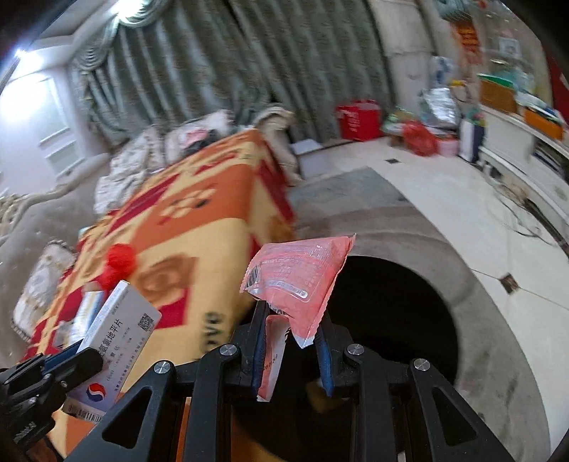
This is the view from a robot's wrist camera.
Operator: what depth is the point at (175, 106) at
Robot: The point at (175, 106) sits about 57.2 inches away.
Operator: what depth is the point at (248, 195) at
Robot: The point at (248, 195) sits about 16.7 inches away.
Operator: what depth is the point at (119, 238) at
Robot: The point at (119, 238) sits about 19.5 inches away.
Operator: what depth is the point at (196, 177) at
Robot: The point at (196, 177) sits about 23.3 inches away.
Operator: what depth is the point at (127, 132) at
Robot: The point at (127, 132) sits about 60.2 inches away.
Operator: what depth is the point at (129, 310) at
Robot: The point at (129, 310) sits about 5.0 inches away.
